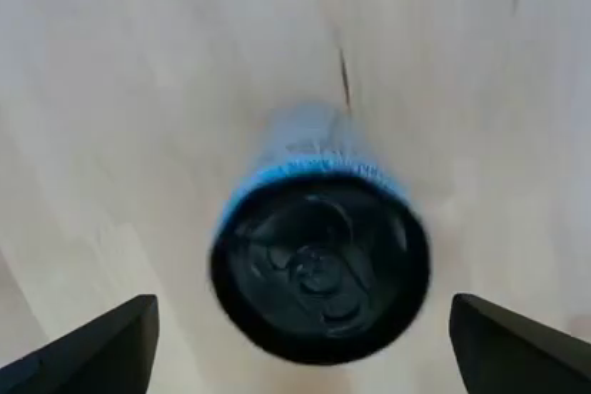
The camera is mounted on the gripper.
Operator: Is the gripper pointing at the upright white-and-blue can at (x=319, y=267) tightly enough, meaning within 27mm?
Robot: yes
